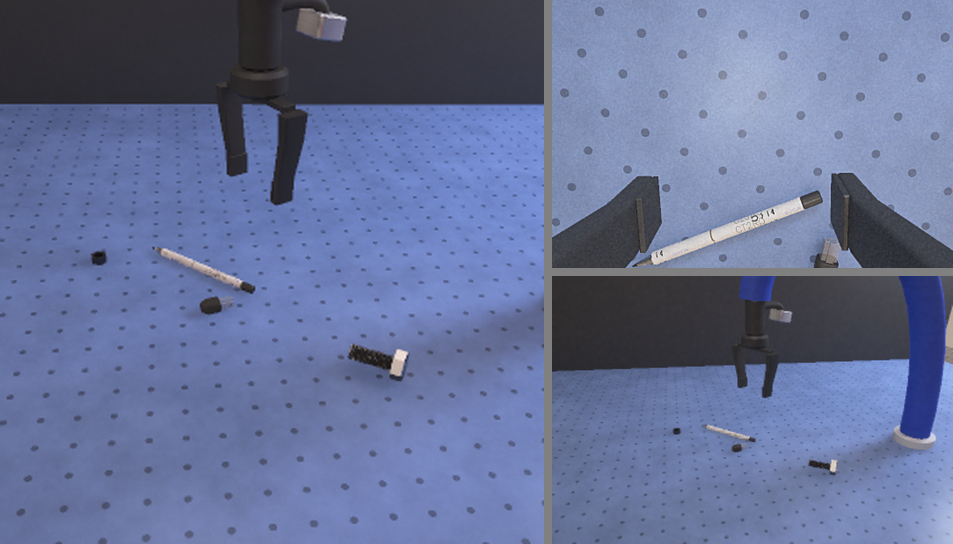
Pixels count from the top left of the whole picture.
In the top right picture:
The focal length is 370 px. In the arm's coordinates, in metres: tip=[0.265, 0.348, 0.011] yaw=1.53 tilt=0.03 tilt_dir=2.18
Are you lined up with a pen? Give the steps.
Pen: at (732, 228)
Spot straight below the gripper: (747, 141)
Gap right in the image ~ -0.013 m
Gap up in the image ~ -0.061 m
Image right, in the arm's axes = (cos(yaw), sin(yaw)) = (cos(1.53), sin(1.53)) = (0.041, 0.999)
Image up, in the arm's axes = (-sin(yaw), cos(yaw)) = (-0.999, 0.041)
Move = gap right * image right + gap up * image up = -0.013 * (0.041, 0.999) + (-0.061) * (-0.999, 0.041) = (0.060, -0.015) m
Goal = tip + move = (0.265, 0.348) + (0.060, -0.015) = (0.325, 0.333) m
Distance to move = sqrt(0.060**2 + (-0.015)**2) = 0.062 m
Lined up (within 0.02 m)? 0.062 >= 0.02, so no
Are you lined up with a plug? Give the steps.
Plug: at (827, 262)
Spot straight below the gripper: (747, 141)
Gap right in the image ~ 0.055 m
Gap up in the image ~ -0.086 m
Image right, in the arm's axes = (cos(yaw), sin(yaw)) = (cos(1.53), sin(1.53)) = (0.041, 0.999)
Image up, in the arm's axes = (-sin(yaw), cos(yaw)) = (-0.999, 0.041)
Move = gap right * image right + gap up * image up = 0.055 * (0.041, 0.999) + (-0.086) * (-0.999, 0.041) = (0.088, 0.051) m
Goal = tip + move = (0.265, 0.348) + (0.088, 0.051) = (0.353, 0.399) m
Distance to move = sqrt(0.088**2 + 0.051**2) = 0.102 m
Lined up (within 0.02 m)? 0.102 >= 0.02, so no
